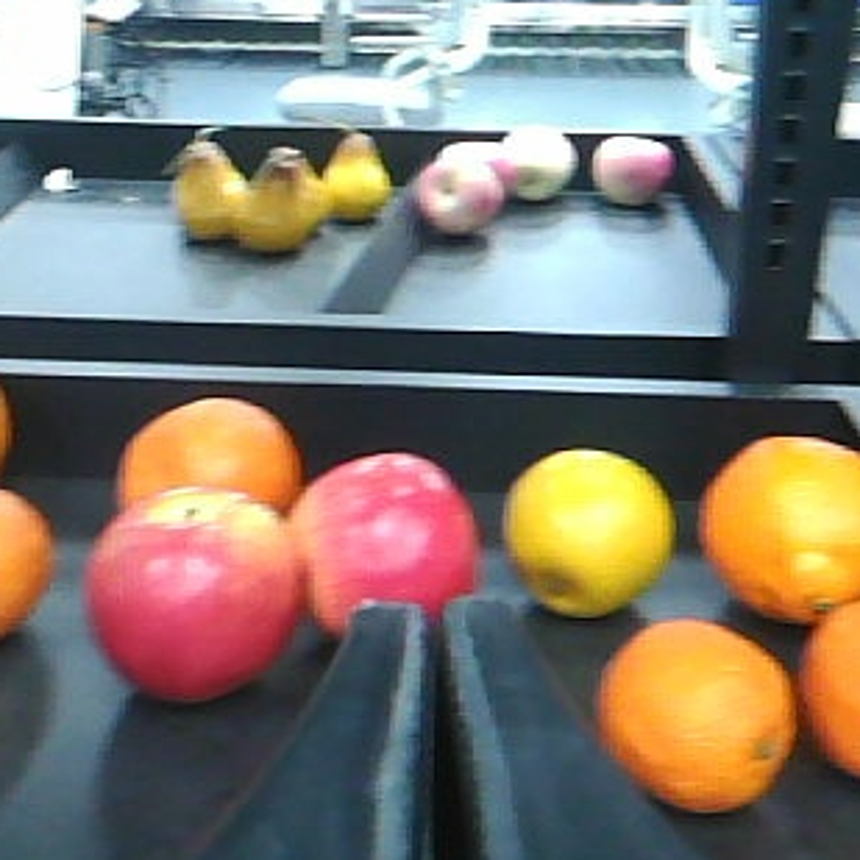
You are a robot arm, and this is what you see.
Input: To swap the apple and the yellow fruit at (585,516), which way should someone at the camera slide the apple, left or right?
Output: right
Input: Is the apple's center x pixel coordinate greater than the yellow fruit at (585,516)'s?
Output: no
